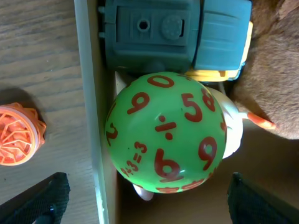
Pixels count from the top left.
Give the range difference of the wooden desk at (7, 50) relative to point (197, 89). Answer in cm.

The depth of the wooden desk at (7, 50) exceeds that of point (197, 89) by 6.8 cm.

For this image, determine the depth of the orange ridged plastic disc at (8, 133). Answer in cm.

Measured from the camera, the orange ridged plastic disc at (8, 133) is 15.9 cm away.

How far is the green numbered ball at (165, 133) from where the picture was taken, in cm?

The camera is separated from the green numbered ball at (165, 133) by 9.1 cm.

